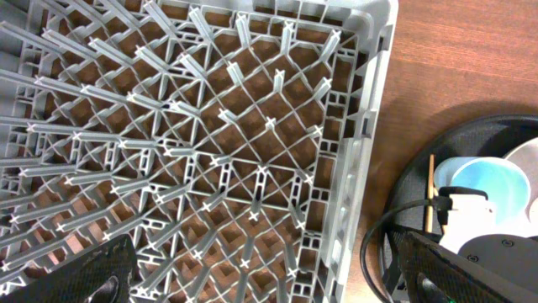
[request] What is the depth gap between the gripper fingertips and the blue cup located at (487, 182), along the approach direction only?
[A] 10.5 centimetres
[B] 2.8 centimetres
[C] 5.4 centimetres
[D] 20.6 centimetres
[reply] D
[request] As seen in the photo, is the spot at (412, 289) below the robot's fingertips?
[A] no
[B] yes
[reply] B
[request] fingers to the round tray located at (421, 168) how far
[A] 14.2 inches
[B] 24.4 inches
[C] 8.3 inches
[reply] A
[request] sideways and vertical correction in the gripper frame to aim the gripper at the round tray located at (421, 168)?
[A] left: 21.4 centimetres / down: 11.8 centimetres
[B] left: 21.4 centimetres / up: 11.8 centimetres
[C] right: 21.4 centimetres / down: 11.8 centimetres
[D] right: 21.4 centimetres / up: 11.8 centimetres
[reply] C
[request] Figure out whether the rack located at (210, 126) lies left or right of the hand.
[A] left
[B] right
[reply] A
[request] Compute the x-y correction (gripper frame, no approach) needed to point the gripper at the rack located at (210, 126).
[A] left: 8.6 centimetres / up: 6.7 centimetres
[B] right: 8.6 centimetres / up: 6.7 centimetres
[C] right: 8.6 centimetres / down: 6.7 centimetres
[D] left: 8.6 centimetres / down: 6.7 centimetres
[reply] D
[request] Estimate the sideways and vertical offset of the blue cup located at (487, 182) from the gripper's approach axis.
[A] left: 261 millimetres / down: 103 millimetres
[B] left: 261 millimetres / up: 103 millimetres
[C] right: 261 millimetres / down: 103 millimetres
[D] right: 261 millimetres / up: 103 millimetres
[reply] C
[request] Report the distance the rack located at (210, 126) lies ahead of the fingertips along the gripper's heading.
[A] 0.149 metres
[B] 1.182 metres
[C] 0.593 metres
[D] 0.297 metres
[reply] D
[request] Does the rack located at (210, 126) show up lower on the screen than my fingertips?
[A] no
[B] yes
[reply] A
